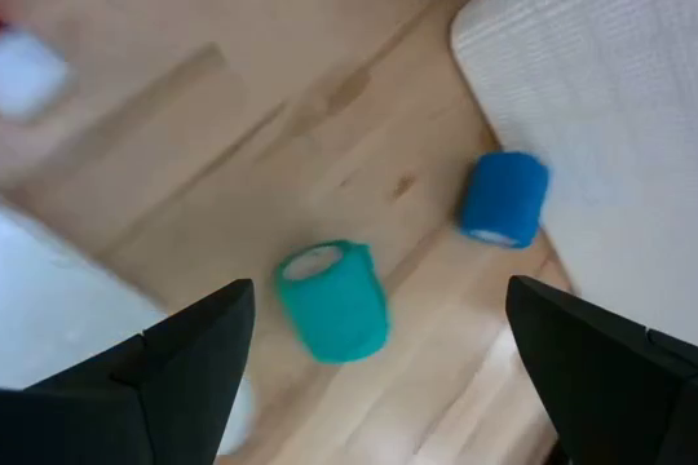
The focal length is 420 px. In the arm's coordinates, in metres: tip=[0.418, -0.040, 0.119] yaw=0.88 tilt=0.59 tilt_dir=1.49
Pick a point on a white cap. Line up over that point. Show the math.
White cap: pixel (13, 71)
Going straight down, the gripper lands at: (254, 261)
Error right in the picture ≈ -0.095 m
Error up in the picture ≈ 0.074 m
Picture right, in the arm's axes = (cos(yaw), sin(yaw)) = (cos(0.88), sin(0.88)) = (0.637, 0.771)
Picture up, in the arm's axes = (-sin(yaw), cos(yaw)) = (-0.771, 0.637)
Move = error right · picture right + error up · picture up = -0.095 · (0.637, 0.771) + 0.074 · (-0.771, 0.637) = (-0.118, -0.026) m
Target = tip + move = (0.418, -0.040) + (-0.118, -0.026) = (0.300, -0.066) m
Distance to move = √((-0.118)² + (-0.026)²) = 0.121 m
Lined up before the move (within 0.02 m)? 0.121 ≥ 0.02, so no
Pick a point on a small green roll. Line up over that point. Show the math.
Small green roll: pixel (332, 295)
Going straight down, the gripper lands at: (254, 261)
Error right in the picture ≈ 0.027 m
Error up in the picture ≈ -0.014 m
Picture right, in the arm's axes = (cos(yaw), sin(yaw)) = (cos(0.88), sin(0.88)) = (0.637, 0.771)
Picture up, in the arm's axes = (-sin(yaw), cos(yaw)) = (-0.771, 0.637)
Move = error right · picture right + error up · picture up = 0.027 · (0.637, 0.771) + (-0.014) · (-0.771, 0.637) = (0.028, 0.012) m
Target = tip + move = (0.418, -0.040) + (0.028, 0.012) = (0.446, -0.028) m
Distance to move = √(0.028² + 0.012²) = 0.030 m
Lined up before the move (within 0.02 m)? 0.030 ≥ 0.02, so no
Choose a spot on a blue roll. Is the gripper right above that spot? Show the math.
Blue roll: pixel (511, 176)
Going straight down, the gripper lands at: (254, 261)
Error right in the picture ≈ 0.150 m
Error up in the picture ≈ 0.049 m
Picture right, in the arm's axes = (cos(yaw), sin(yaw)) = (cos(0.88), sin(0.88)) = (0.637, 0.771)
Picture up, in the arm's axes = (-sin(yaw), cos(yaw)) = (-0.771, 0.637)
Move = error right · picture right + error up · picture up = 0.150 · (0.637, 0.771) + 0.049 · (-0.771, 0.637) = (0.058, 0.147) m
Target = tip + move = (0.418, -0.040) + (0.058, 0.147) = (0.476, 0.107) m
Distance to move = √(0.058² + 0.147²) = 0.158 m
Lined up (within 0.02 m)? 0.158 ≥ 0.02, so no
